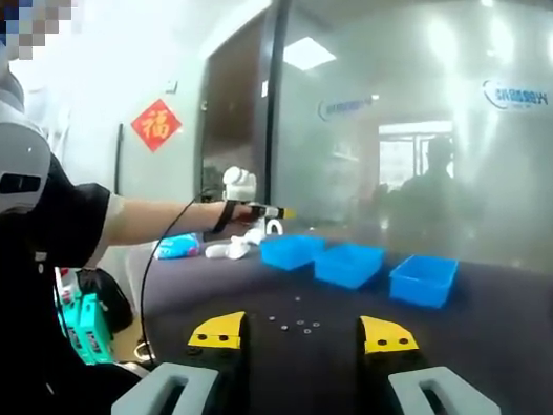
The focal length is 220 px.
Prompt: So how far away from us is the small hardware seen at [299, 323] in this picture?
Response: approximately 0.305 meters

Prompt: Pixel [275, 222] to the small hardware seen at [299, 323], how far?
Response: approximately 0.746 meters

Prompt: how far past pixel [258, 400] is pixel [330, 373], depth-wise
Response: approximately 0.034 meters

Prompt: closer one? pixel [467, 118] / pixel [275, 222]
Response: pixel [467, 118]

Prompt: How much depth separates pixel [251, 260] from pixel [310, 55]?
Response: approximately 0.237 meters

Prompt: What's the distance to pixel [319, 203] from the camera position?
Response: approximately 0.892 meters

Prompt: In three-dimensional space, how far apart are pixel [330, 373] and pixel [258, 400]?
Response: approximately 0.086 meters

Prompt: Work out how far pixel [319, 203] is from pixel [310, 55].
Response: approximately 0.699 meters

